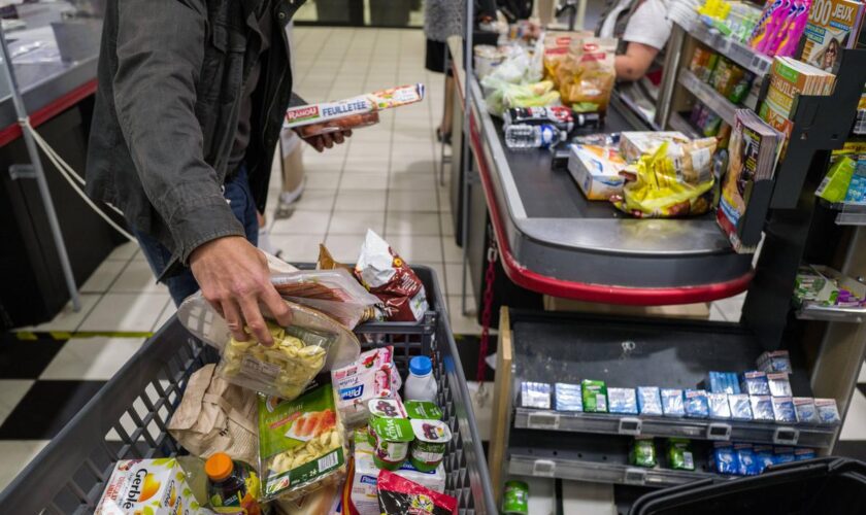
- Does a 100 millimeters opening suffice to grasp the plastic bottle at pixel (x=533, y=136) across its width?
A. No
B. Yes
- B
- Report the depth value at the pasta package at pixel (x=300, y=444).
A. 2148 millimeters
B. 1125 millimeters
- B
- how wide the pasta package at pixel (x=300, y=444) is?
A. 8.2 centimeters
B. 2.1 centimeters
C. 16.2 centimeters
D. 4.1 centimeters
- C
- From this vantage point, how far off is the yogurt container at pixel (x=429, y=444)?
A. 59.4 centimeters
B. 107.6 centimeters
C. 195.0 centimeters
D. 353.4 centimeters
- B
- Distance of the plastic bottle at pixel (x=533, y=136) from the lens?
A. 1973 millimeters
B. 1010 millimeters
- A
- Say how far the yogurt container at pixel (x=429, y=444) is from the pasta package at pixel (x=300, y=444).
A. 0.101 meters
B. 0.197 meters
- B
